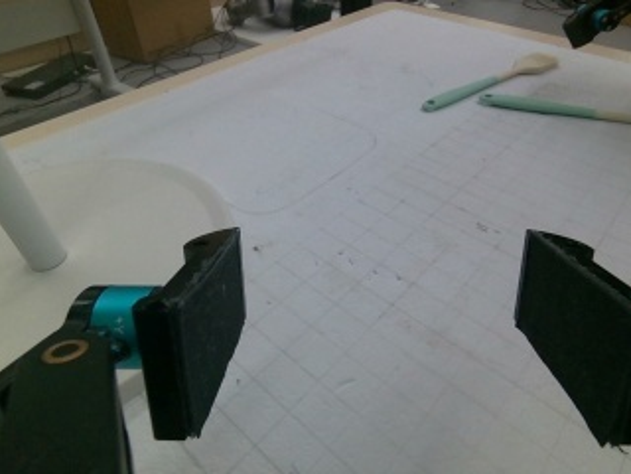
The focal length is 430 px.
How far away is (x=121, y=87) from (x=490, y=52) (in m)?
1.723

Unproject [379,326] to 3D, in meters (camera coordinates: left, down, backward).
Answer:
(-0.034, 0.046, -0.221)

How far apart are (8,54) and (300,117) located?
227.0 centimetres

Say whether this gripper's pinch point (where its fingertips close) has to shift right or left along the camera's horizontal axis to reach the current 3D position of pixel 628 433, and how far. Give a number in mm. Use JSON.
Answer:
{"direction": "right", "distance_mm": 36}

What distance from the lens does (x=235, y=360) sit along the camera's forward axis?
0.210m

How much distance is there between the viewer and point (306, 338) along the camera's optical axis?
21.7cm

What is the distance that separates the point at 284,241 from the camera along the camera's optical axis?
0.271m

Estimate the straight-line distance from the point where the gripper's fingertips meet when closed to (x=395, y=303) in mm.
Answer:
125

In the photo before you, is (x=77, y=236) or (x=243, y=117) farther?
(x=243, y=117)

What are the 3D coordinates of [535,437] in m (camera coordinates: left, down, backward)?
(-0.094, 0.085, -0.176)

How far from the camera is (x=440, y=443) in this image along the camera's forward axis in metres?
0.177

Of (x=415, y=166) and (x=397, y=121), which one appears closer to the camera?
(x=415, y=166)

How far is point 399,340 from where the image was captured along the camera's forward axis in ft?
0.703

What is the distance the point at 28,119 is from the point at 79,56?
54.8cm

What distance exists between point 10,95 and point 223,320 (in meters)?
2.358

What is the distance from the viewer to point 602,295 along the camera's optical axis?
73mm

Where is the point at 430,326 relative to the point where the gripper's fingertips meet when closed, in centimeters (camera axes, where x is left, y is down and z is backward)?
(-4.4, 3.9, -10.6)

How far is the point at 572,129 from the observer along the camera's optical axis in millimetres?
364

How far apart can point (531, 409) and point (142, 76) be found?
2277mm

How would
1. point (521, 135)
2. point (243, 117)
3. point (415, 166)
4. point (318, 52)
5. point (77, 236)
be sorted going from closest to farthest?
point (77, 236) → point (415, 166) → point (521, 135) → point (243, 117) → point (318, 52)

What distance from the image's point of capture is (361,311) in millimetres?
229

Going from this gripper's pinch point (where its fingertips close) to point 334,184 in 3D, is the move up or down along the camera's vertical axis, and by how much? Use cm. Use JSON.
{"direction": "up", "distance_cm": 4.6}

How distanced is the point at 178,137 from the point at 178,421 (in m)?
0.333

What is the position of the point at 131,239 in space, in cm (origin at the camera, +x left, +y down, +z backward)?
(10.9, 0.2, -26.0)

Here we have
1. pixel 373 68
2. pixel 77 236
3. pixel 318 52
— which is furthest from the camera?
pixel 318 52

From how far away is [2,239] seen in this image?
26.2 centimetres

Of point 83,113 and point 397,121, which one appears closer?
point 397,121
